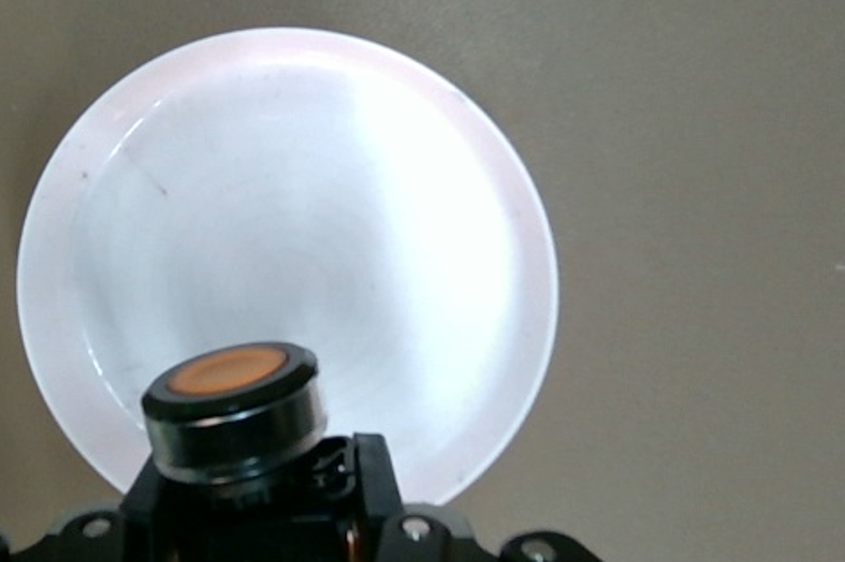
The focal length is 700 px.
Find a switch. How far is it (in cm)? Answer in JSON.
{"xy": [232, 410], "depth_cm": 12.5}
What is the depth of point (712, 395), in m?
0.261
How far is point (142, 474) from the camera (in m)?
0.139
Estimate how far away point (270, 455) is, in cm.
12.7
